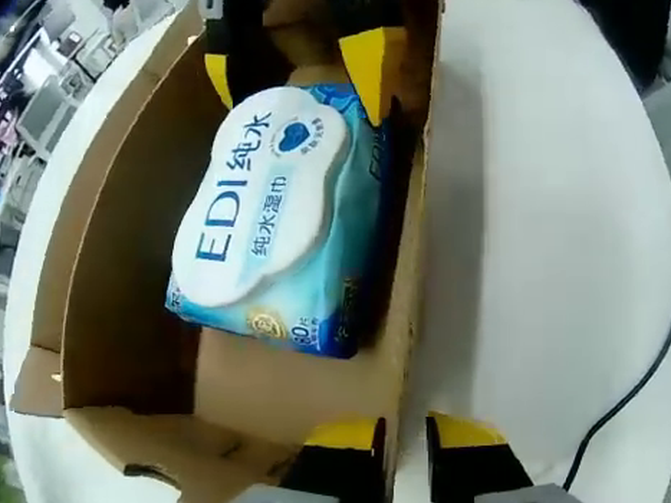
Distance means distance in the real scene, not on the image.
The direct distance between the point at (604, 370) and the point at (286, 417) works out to 175 mm.
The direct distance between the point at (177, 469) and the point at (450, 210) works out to 179 mm.
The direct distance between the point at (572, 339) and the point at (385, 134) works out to 144 mm.
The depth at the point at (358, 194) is 124 mm.
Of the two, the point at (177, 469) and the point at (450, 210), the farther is the point at (450, 210).
